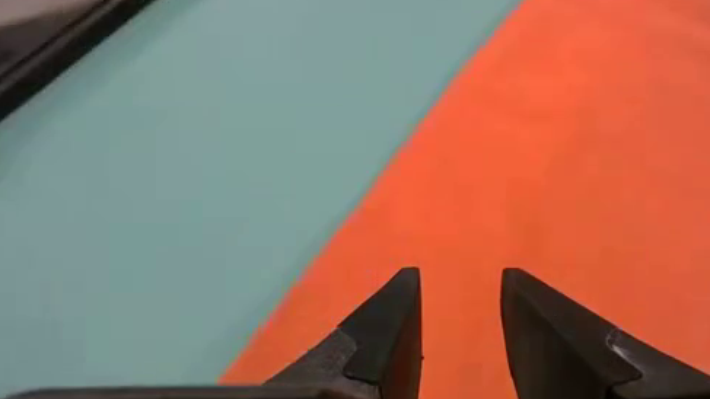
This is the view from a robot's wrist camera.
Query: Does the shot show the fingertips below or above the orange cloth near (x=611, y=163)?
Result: The fingertips appear below the orange cloth near (x=611, y=163) in the shot.
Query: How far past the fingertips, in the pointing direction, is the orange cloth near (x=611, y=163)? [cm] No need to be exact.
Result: 21 cm in the pointing direction.
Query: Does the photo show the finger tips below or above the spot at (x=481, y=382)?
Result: In the photo, the finger tips are above the spot at (x=481, y=382).
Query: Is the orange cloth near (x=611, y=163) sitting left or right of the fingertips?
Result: The answer is right.
